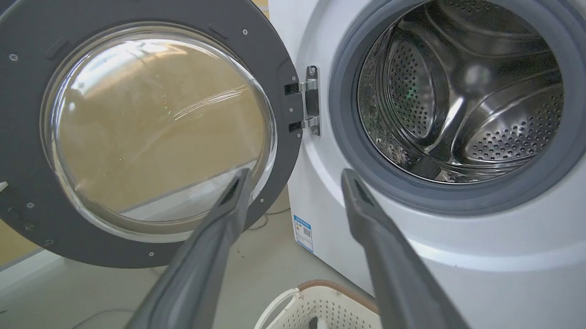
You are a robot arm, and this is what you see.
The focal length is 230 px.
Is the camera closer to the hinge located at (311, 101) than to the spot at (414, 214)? no
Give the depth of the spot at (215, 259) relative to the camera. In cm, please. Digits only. 7.4
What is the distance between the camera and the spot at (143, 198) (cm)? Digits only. 35.8
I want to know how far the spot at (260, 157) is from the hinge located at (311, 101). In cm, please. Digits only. 15.5
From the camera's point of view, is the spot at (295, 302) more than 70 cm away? no
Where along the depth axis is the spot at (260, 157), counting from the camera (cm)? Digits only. 44.2
